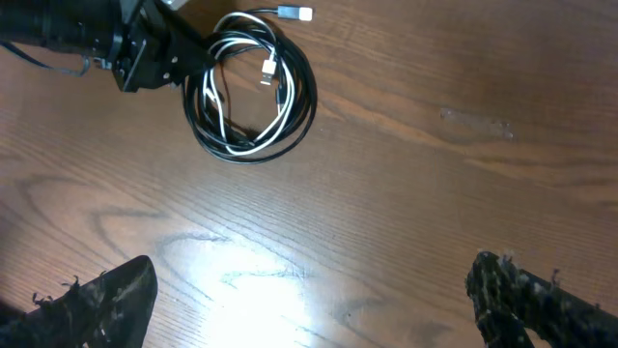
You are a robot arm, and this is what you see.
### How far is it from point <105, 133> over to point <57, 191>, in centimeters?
10.3

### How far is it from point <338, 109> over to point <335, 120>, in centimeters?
1.3

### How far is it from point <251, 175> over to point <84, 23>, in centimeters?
21.1

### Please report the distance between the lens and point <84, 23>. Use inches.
9.7

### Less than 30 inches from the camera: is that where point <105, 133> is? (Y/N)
Y.

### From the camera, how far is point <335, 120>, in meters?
0.367

